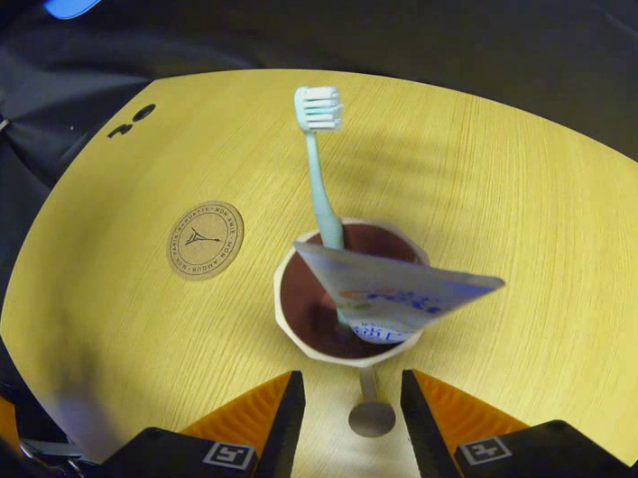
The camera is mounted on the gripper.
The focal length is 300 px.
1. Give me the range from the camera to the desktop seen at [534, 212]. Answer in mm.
Roughly 226 mm from the viewpoint.
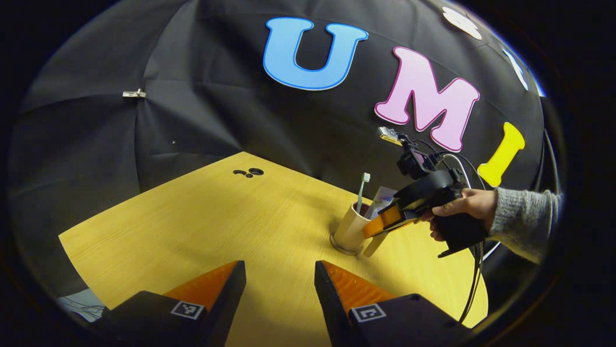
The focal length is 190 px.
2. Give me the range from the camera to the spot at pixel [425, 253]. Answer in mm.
Roughly 468 mm from the viewpoint.
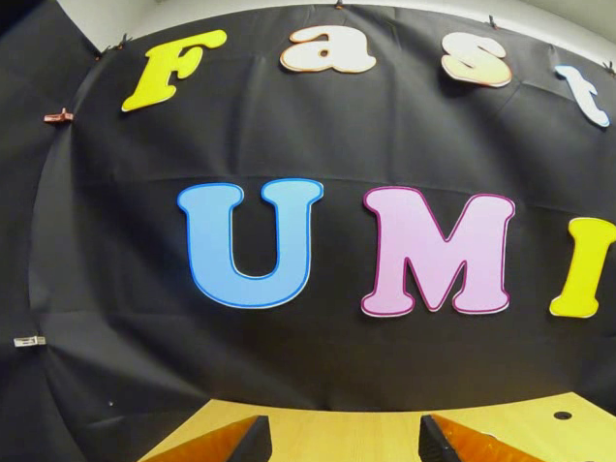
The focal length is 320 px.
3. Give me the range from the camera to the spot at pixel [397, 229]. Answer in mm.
Roughly 650 mm from the viewpoint.
